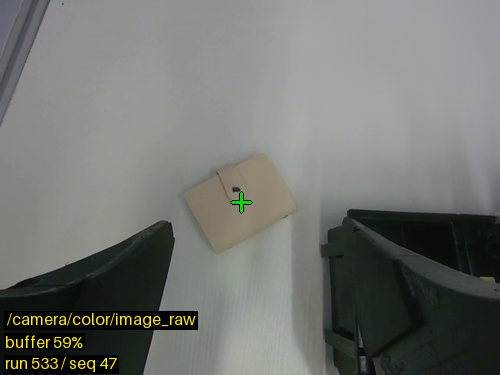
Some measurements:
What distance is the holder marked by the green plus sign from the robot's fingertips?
Approximately 0.189 meters.

